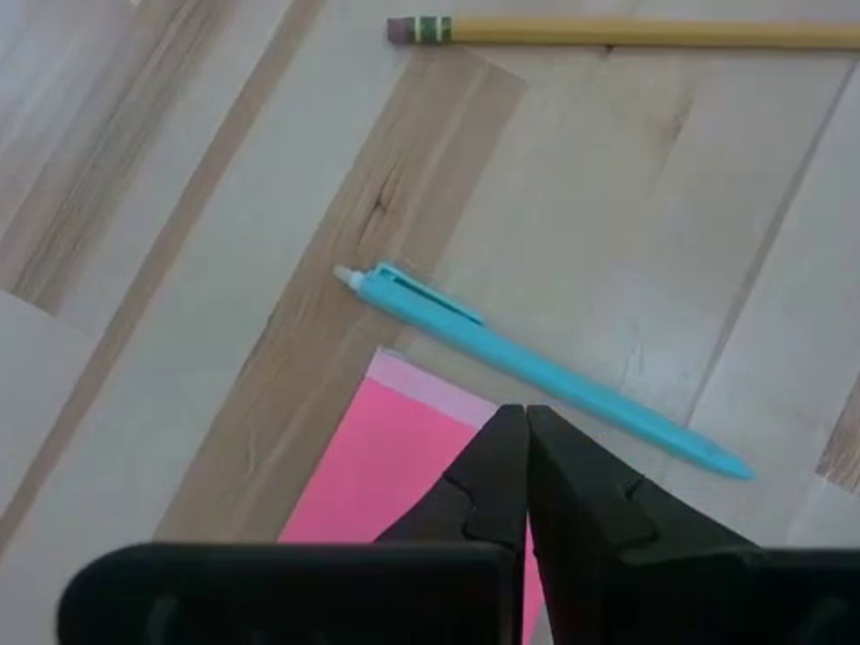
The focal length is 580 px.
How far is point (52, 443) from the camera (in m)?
0.180
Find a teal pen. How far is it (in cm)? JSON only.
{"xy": [386, 287], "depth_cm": 18.0}
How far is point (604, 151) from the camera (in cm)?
19.2
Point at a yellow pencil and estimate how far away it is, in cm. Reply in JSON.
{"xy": [421, 29], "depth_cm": 18.8}
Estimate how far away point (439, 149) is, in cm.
19.0
